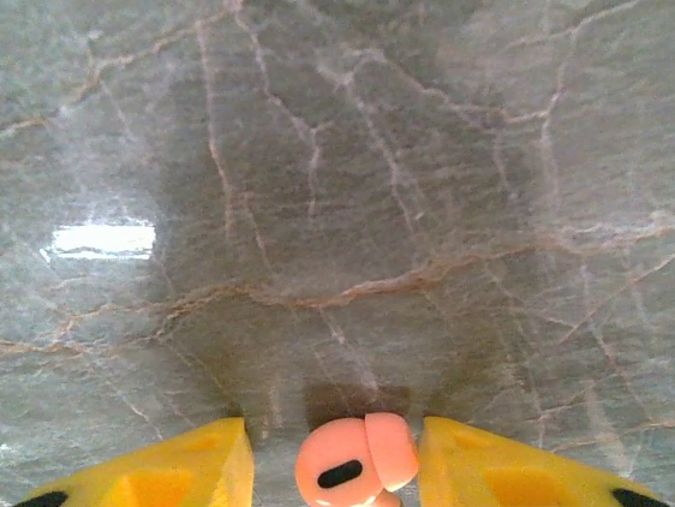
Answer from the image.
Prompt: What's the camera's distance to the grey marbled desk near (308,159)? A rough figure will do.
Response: 6 centimetres.

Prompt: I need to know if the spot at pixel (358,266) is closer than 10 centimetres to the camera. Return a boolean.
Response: True

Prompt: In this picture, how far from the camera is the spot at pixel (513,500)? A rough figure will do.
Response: 7 centimetres.

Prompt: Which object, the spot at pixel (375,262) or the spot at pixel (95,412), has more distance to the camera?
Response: The spot at pixel (95,412).

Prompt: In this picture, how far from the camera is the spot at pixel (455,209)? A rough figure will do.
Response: 6 centimetres.

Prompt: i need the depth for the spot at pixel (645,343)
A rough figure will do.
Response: 8 centimetres.

